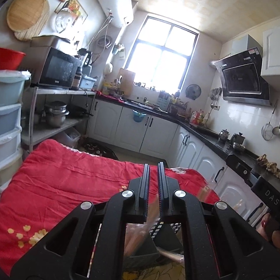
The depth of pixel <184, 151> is 1.43 m.
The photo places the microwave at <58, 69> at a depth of 0.71 m.
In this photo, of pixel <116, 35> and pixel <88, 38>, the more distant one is pixel <116, 35>.
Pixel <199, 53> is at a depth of 1.99 m.
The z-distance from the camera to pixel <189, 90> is 2.16 m.
